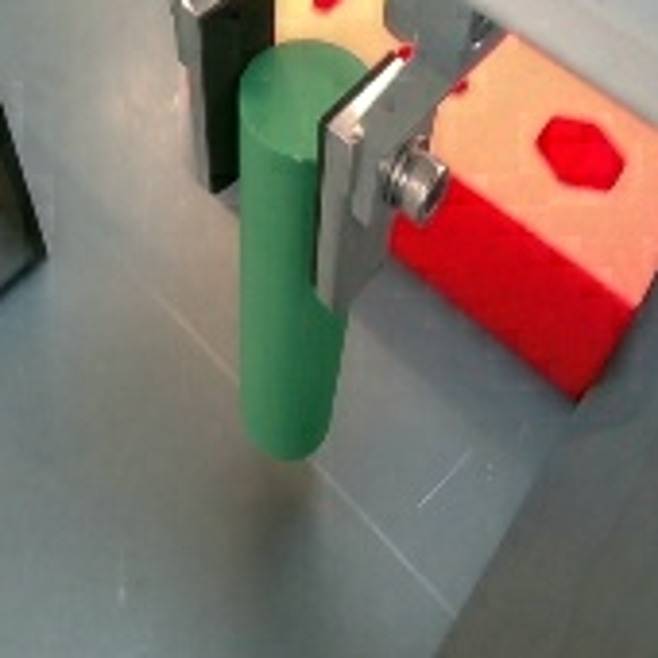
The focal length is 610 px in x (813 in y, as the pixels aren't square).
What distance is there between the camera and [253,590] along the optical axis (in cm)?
21.3

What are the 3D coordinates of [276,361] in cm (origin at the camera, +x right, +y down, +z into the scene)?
(-1.6, 0.7, 17.6)

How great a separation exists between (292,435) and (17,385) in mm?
125

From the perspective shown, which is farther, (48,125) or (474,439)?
(48,125)

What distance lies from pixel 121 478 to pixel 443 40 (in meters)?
0.177

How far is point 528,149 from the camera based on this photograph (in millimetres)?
255

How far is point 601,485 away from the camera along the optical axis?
0.215 m

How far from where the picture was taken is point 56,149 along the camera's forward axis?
30.4 cm

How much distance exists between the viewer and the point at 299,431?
199 mm

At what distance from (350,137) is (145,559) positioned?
0.152 metres

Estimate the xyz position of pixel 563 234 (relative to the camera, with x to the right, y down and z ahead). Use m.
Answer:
(0.086, -0.027, 0.235)

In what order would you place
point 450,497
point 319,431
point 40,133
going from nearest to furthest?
point 319,431, point 450,497, point 40,133

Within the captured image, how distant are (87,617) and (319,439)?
0.094m

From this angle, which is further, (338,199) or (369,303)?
(369,303)

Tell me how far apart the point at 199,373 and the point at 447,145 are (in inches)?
4.87

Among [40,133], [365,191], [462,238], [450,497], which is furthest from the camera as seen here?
[40,133]

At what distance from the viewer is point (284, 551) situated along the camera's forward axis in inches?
8.68

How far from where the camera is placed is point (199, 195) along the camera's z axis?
297mm

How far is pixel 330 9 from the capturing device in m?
0.311

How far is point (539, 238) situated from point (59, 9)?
302 mm

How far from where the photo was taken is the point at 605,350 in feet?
0.790

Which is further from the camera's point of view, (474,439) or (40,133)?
(40,133)

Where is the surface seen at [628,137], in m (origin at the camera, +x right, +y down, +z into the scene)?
(0.123, -0.059, 0.263)
